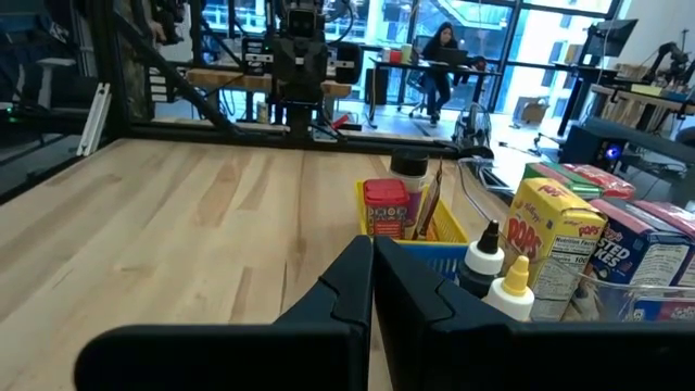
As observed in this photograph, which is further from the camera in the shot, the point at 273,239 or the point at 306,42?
the point at 306,42

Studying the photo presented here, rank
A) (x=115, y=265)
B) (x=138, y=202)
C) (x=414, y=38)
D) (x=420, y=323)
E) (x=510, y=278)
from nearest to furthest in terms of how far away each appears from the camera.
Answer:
(x=420, y=323), (x=510, y=278), (x=115, y=265), (x=138, y=202), (x=414, y=38)

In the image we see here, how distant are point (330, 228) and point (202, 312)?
0.657ft

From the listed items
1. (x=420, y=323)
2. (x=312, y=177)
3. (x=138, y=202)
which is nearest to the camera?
(x=420, y=323)

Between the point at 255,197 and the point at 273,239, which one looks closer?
the point at 273,239

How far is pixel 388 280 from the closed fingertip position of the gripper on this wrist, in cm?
2.4

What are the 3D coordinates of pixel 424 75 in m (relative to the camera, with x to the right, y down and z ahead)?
(0.886, -1.359, 3.995)

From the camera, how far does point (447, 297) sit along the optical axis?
0.223 ft

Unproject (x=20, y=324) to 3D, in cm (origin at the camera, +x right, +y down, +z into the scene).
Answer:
(-26.4, 10.4, 28.5)

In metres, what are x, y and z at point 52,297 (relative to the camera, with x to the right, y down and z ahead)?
(-0.262, 0.090, 0.314)

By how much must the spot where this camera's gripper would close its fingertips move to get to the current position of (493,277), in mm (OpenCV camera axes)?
(103, 44, 161)

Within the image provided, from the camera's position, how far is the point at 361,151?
0.772m

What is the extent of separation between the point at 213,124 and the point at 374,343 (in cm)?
59.8

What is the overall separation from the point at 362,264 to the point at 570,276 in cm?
30.0

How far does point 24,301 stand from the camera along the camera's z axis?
0.307 meters

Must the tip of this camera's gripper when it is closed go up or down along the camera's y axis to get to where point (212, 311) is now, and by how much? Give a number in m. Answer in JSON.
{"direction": "down", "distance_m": 0.086}

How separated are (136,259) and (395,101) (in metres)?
4.207

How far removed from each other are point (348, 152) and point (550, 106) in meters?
4.777

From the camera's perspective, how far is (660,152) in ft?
8.588

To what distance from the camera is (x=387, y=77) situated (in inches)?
154.41

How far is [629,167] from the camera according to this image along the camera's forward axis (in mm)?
2941

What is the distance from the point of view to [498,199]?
0.623 meters

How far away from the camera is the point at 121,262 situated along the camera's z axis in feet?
1.200

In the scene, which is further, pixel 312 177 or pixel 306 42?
pixel 312 177

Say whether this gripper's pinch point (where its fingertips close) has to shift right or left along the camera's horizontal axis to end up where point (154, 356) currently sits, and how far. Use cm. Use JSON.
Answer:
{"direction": "left", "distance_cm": 3.0}

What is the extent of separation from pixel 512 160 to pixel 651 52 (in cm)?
148.9

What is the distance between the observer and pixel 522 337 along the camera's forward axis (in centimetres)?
3.6
